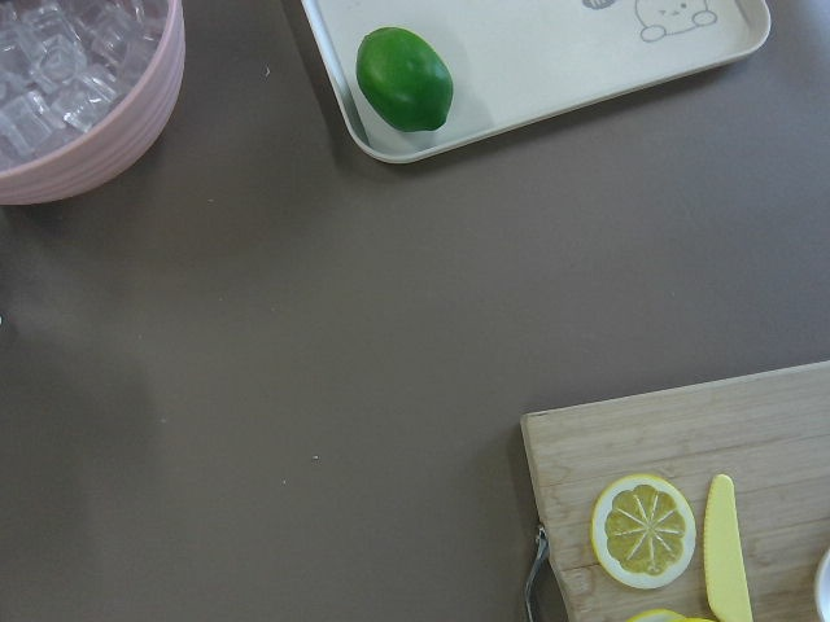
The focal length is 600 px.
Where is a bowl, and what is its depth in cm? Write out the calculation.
Location: (110, 148)
Edges: (32, 203), (184, 48)
Span in pixels = √((184 − 32)² + (203 − 48)²) = 217 px
Real span ≈ 11.5 cm
Depth = focal length × real span ÷ span in pixels = 600 × 11.5 ÷ 217 = 31.8 cm
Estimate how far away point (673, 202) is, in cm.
39.4
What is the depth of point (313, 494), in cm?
34.0
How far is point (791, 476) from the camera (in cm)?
33.6
